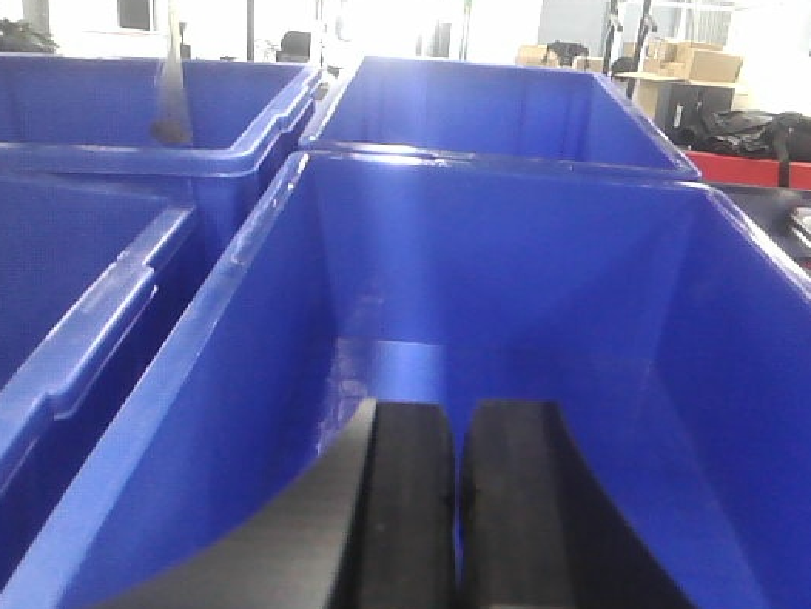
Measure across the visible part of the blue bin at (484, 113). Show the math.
Actual size: about 34.1 cm
Endpoints: (329, 100), (656, 128)
Size in pixels = sqrt((656 - 329)^2 + (128 - 100)^2) = 328 px
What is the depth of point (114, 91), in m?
0.822
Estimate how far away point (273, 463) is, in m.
0.506
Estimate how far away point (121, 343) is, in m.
0.389
